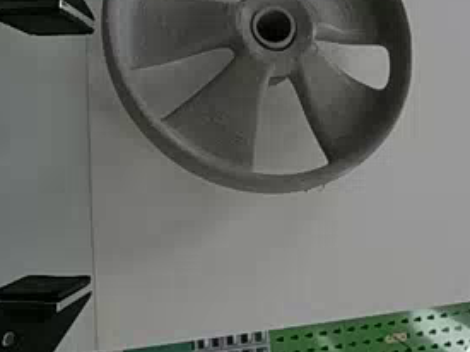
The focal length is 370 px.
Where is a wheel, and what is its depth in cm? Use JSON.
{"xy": [163, 24], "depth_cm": 32.7}
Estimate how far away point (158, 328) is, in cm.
38.4
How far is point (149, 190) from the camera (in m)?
0.402
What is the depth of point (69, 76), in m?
0.410
